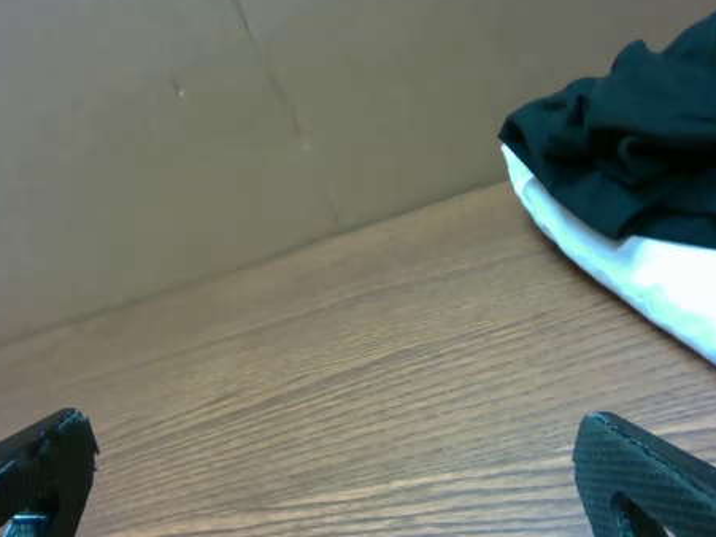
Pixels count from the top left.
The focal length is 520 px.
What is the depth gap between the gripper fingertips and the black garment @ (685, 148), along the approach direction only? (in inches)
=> About 8.3 inches.
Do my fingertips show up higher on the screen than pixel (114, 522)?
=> Yes.
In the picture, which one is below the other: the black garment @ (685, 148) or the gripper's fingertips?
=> The gripper's fingertips.
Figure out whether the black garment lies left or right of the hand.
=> Right.
